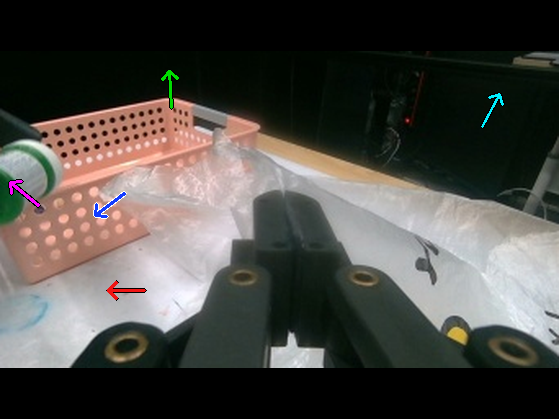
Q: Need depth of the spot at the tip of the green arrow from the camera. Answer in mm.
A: 1221 mm
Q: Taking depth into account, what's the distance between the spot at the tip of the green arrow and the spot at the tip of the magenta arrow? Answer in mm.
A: 1159 mm
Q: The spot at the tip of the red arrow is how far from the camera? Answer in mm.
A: 292 mm
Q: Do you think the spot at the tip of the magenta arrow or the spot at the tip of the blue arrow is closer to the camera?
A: the spot at the tip of the magenta arrow
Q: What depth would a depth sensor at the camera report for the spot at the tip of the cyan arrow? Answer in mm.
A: 1502 mm
